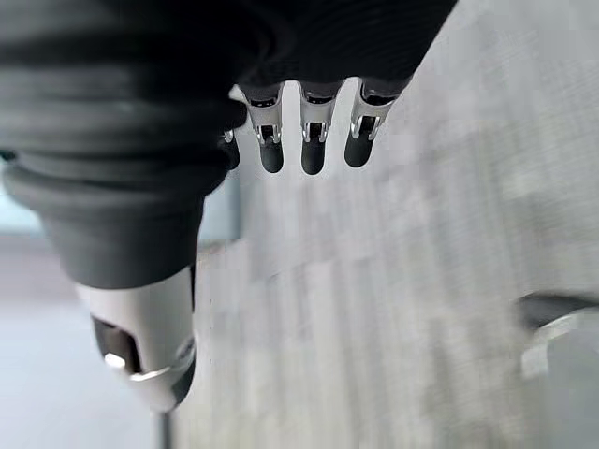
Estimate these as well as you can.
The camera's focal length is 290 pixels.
Pixel (580,206) sits 18 inches from the camera.
In this photo, of pixel (552,295) and pixel (267,418), the one closer to the camera is pixel (552,295).
The camera sees pixel (320,316) at a depth of 31 inches.
Judging by eye, pixel (197,276) is 45 inches from the camera.
Seen from the camera, pixel (445,36) lies at a depth of 23 inches.
From the lens, pixel (495,139) is about 21 inches away.
